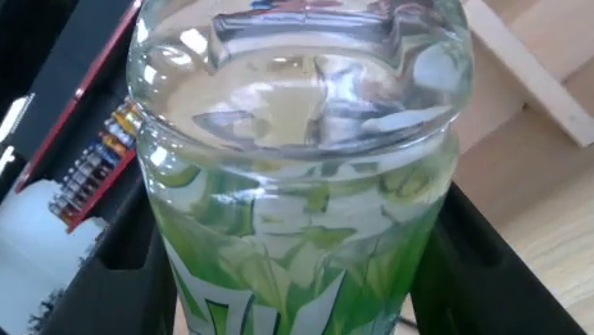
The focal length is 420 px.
Query: Tell me which of the surface at (536, 150) and the surface at (580, 270) sits nearer to the lens.
Result: The surface at (580, 270).
Query: Which is nearer to us in this shot, the surface at (565, 271) or the surface at (577, 31)?
Result: The surface at (565, 271).
Query: Compute the norm of the vector from the surface at (116, 64) to the surface at (565, 271).
Result: 195.2 cm.
Query: From where this photo was taken, how far away is the surface at (116, 64)?
Result: 186.1 cm.
Query: What is the distance between the camera and the surface at (584, 72)?
Result: 41.7 cm.
Query: how far away is the surface at (554, 36) from the camera in this shot
Result: 40.4 cm.
